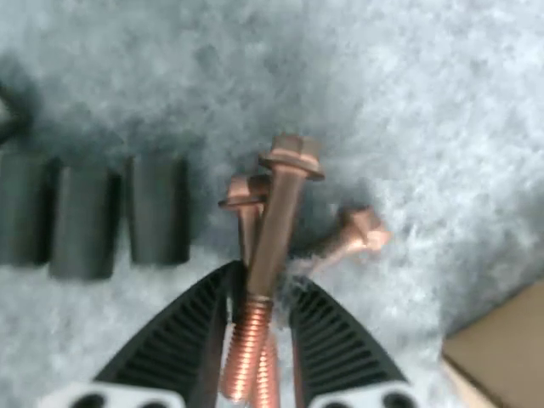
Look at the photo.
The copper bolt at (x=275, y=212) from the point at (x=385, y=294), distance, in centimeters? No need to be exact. 6 centimeters
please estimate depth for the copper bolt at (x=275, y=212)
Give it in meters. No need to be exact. 0.11 meters
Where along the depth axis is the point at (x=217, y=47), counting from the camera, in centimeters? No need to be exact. 12 centimeters
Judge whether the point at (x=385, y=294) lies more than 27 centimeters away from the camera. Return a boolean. false
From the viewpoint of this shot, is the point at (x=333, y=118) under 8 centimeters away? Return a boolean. false
